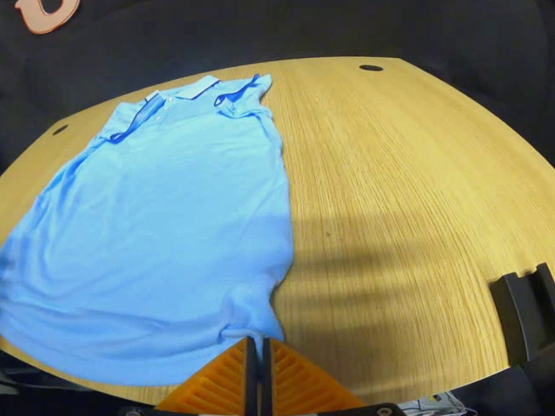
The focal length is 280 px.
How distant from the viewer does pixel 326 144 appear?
28.6 centimetres

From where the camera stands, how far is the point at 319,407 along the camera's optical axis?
72mm

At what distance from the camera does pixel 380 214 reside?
208mm

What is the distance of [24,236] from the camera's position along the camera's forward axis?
0.23 meters

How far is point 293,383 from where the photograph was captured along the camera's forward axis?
0.09m

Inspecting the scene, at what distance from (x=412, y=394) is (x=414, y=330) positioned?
0.156 ft

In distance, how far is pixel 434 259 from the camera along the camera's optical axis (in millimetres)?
174

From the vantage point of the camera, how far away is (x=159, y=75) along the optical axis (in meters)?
0.60

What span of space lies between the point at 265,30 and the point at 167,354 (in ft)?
2.31

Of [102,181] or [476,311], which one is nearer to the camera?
[476,311]

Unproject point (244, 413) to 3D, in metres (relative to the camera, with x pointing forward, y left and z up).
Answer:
(0.069, 0.009, -0.080)

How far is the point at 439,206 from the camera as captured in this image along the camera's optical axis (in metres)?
0.21

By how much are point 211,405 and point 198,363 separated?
0.07 meters

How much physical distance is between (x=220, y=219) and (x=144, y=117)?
31.5 centimetres

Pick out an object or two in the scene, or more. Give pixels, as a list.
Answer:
- black slotted holder (529,312)

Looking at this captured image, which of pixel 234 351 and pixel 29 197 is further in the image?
pixel 29 197

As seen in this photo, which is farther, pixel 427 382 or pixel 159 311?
pixel 159 311

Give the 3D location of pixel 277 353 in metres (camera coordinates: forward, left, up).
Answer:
(0.116, -0.001, -0.080)
